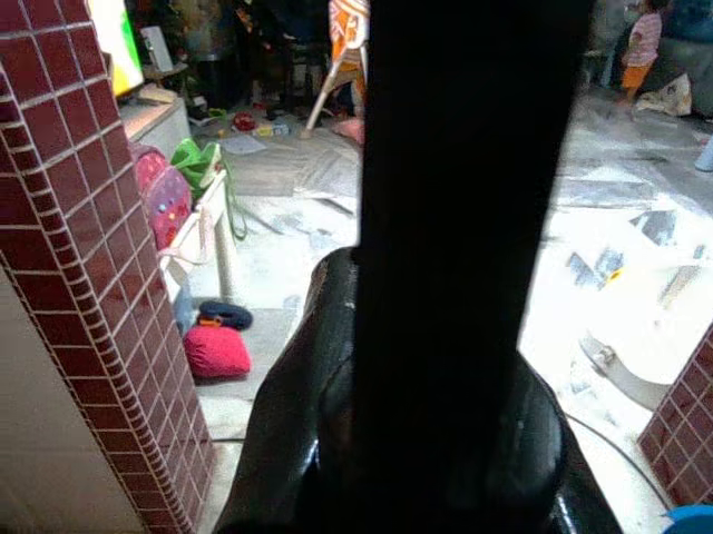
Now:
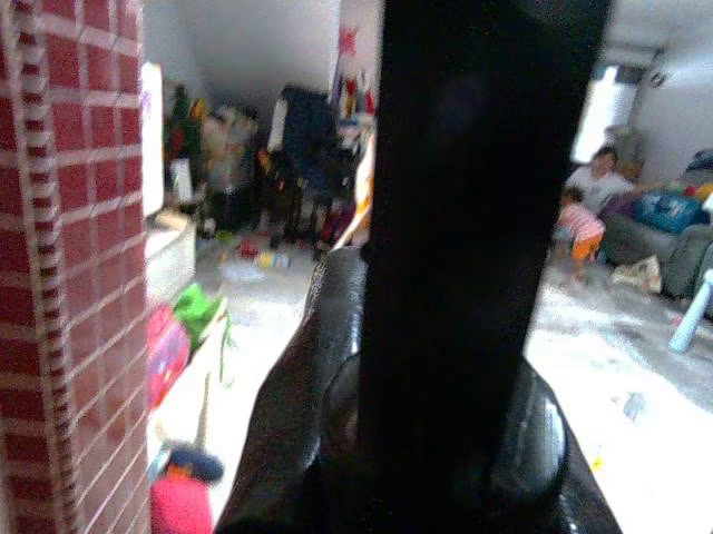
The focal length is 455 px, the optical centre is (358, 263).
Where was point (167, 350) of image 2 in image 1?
[166, 190]
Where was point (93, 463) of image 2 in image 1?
[99, 270]
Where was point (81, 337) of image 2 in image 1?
[44, 127]
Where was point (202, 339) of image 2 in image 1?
[203, 188]
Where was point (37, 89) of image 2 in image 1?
out of view
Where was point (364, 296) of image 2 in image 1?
on the gripper
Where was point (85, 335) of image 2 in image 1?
[48, 125]
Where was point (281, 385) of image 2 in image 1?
on the gripper
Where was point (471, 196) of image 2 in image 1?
on the gripper
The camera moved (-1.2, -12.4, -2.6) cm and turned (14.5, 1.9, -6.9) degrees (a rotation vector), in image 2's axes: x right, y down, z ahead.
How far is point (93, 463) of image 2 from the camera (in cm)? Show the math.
In image 1: (99, 270)
Lens distortion: small
Without the rotation = (99, 270) rotated by (-14.5, -1.9, 6.9) degrees = (65, 355)
Parallax in y = 355 - 463 = -108 px
Pixels from centre = 355 - 263 = 92 px
Depth = (focal length * move down - pixels from centre * move ahead) / parallax = (455 * (-12.4) - 92 * (-2.6)) / (-108) = (-5642 - (-239.2)) / (-108) = -5402.8 / (-108) = 50.0 cm
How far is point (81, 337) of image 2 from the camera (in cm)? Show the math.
In image 1: (44, 127)
Lens distortion: small
Without the rotation = (44, 127) rotated by (-14.5, -1.9, 6.9) degrees = (50, 208)
Parallax in y = 208 - 337 = -129 px
Pixels from centre = 208 - 263 = -55 px
Depth = (focal length * move down - pixels from centre * move ahead) / parallax = (455 * (-12.4) - (-55) * (-2.6)) / (-129) = (-5642 - 143) / (-129) = -5785 / (-129) = 44.8 cm
